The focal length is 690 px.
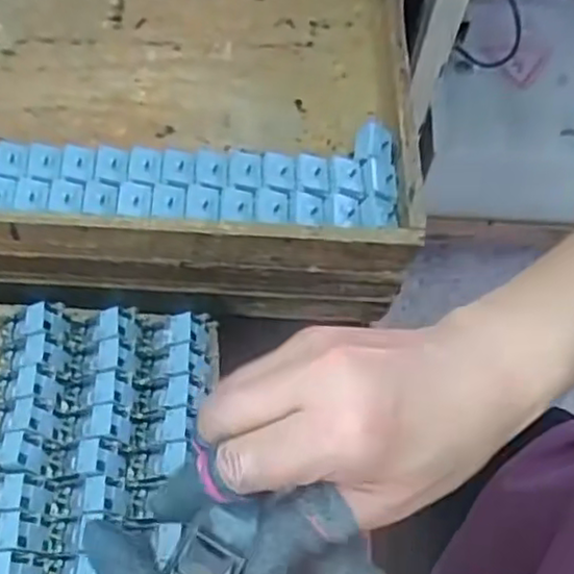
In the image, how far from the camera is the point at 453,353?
0.920ft

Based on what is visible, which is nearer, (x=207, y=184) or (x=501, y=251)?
(x=207, y=184)

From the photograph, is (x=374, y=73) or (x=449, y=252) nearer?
(x=374, y=73)

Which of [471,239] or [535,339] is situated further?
[471,239]

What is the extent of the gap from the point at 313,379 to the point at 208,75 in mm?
383

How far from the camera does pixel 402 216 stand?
19.28 inches

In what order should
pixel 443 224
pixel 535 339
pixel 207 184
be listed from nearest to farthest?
pixel 535 339
pixel 207 184
pixel 443 224

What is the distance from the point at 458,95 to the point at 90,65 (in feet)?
2.663

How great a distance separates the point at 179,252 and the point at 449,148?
0.824 metres

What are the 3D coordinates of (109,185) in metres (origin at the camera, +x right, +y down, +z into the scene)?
(-0.122, -0.069, 0.473)

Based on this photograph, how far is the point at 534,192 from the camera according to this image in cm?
125.2

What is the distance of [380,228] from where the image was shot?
48.1 centimetres

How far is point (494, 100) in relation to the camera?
1.239 metres

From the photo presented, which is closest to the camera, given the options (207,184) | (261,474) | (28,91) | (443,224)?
(261,474)

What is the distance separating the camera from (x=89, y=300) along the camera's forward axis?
1.727ft

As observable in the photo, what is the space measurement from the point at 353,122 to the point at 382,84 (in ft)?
0.133

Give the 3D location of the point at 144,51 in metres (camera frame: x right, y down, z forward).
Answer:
(-0.117, -0.190, 0.572)

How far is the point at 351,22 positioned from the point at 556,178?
2.383 ft

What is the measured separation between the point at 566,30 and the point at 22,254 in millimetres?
1170

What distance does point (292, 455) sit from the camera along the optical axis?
0.247 meters

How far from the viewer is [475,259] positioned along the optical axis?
137.6cm

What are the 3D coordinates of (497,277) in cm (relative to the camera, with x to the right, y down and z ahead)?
(39.7, -1.2, 141.3)

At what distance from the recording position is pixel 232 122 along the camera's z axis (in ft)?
1.804
